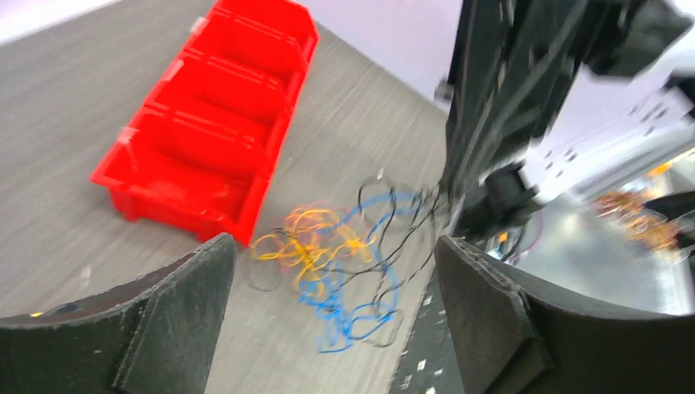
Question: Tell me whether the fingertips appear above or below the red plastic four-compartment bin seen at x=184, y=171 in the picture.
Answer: below

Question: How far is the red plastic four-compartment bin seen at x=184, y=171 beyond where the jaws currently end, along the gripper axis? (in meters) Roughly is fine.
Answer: around 0.27 m

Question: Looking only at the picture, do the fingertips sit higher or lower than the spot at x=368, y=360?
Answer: higher

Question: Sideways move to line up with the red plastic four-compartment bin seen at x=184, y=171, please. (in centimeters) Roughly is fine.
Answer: left 22 cm

